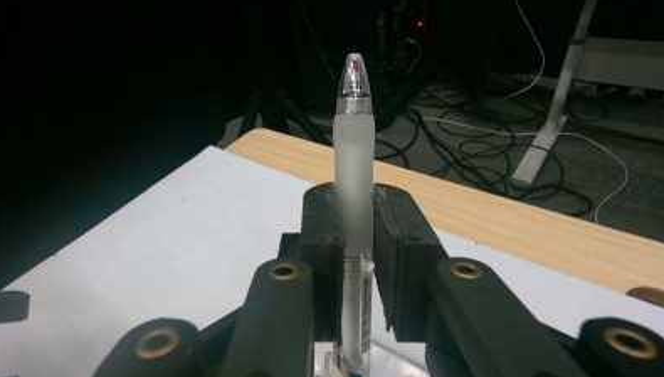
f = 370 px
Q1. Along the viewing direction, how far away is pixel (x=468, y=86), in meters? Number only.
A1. 1.66

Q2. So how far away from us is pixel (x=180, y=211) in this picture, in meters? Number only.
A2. 0.45

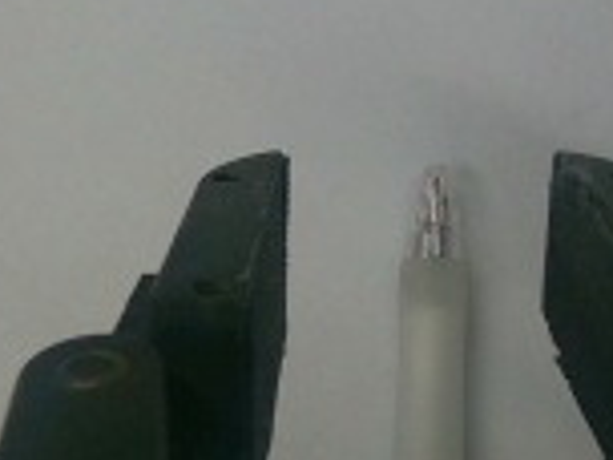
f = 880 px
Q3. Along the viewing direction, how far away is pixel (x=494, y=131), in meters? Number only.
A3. 0.16

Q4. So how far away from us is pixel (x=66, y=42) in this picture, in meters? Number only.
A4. 0.20

